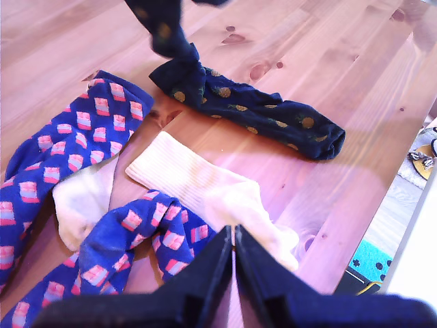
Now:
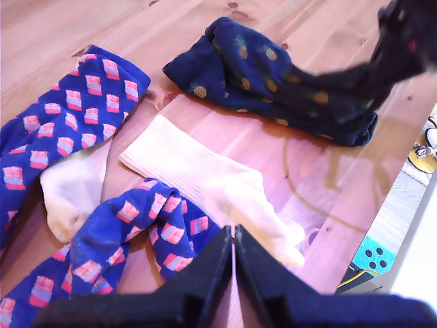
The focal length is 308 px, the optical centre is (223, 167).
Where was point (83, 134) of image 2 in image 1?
[92, 152]
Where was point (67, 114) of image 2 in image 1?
[78, 133]
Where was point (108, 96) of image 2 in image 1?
[115, 116]
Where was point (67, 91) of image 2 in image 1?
[77, 112]
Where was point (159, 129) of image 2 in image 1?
[162, 144]
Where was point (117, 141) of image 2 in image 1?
[124, 157]
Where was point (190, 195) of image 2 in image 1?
[191, 205]
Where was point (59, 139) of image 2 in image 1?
[70, 156]
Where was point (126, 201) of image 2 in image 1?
[130, 210]
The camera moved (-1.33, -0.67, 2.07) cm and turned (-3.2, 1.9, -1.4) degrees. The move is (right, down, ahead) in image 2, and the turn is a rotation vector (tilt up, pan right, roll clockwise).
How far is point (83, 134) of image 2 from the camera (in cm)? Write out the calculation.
In image 1: (92, 152)
Lens distortion: small
Without the rotation = (92, 152) rotated by (3.2, -1.9, 1.4) degrees = (80, 131)
Disparity in x = 80 - 83 = -3 px, too small to triangulate
Estimated depth ≈ 31.9 cm
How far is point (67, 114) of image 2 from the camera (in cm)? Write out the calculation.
In image 1: (78, 133)
Lens distortion: small
Without the rotation = (78, 133) rotated by (3.2, -1.9, 1.4) degrees = (65, 111)
Disparity in y = 111 - 114 = -3 px, too small to triangulate
Estimated depth ≈ 32.2 cm
